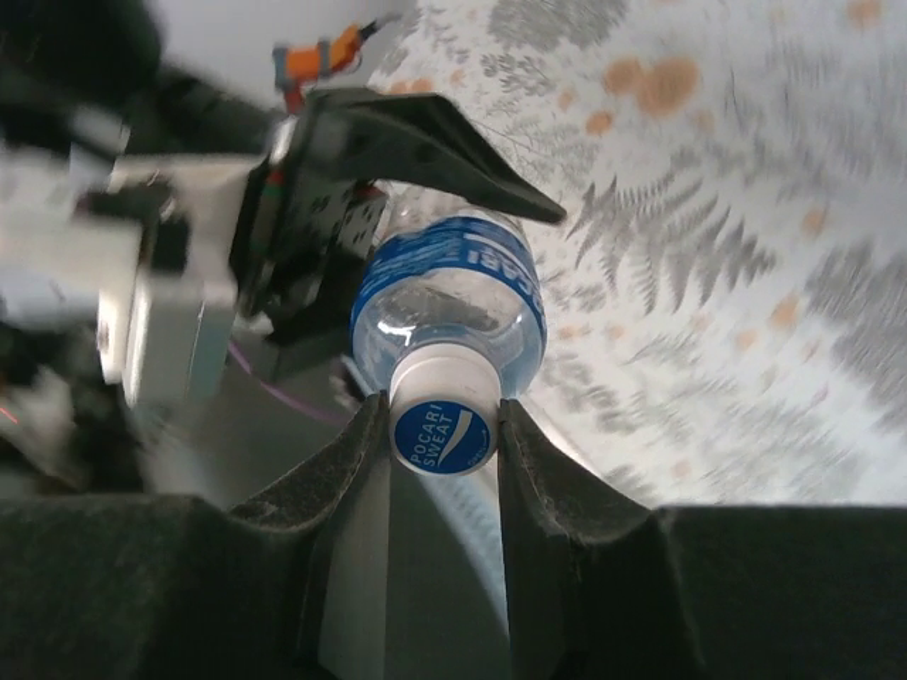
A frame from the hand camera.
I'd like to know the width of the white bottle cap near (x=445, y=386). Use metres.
Approx. 0.026 m.
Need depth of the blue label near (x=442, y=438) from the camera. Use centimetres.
Approx. 13.8 cm.
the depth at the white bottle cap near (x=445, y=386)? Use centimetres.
Approx. 13.5 cm.
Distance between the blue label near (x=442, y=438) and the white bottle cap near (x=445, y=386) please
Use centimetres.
Approx. 1.4 cm.
